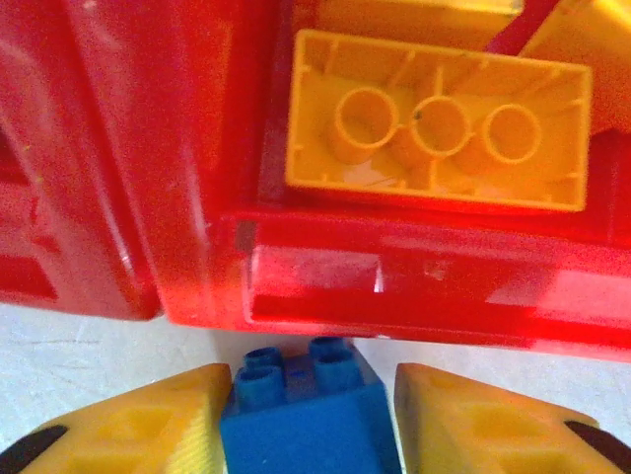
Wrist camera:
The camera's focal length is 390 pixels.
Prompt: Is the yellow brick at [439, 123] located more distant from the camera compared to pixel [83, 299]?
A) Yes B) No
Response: A

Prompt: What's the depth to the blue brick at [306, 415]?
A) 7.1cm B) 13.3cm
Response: A

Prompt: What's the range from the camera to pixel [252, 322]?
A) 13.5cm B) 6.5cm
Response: B

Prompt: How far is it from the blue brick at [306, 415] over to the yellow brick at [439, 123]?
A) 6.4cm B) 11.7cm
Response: A

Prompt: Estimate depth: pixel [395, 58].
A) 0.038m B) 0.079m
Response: B

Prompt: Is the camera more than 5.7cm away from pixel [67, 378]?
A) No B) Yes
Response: B

